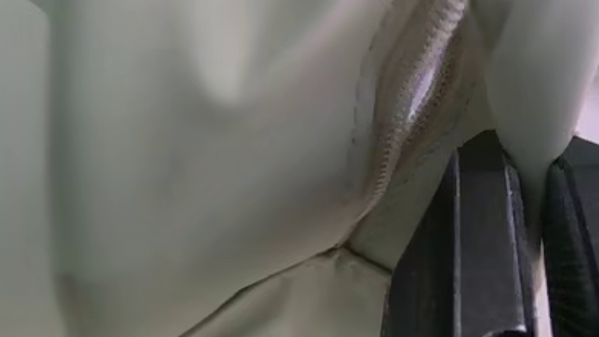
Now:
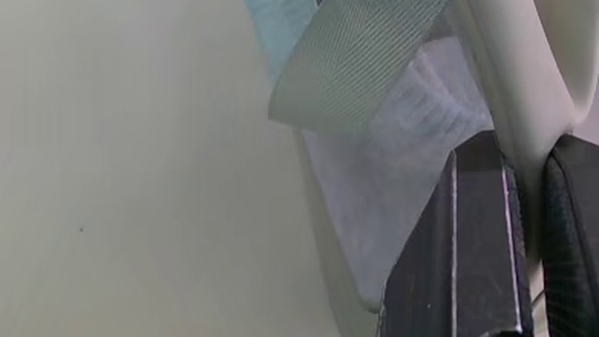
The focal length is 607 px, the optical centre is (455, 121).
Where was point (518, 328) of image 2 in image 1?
on the gripper
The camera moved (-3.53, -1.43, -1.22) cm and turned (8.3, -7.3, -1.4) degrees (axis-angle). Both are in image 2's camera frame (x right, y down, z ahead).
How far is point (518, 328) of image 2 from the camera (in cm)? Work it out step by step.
Match in image 1: it moves with the camera, so can't triangulate
Estimated depth ~ 5.8 cm
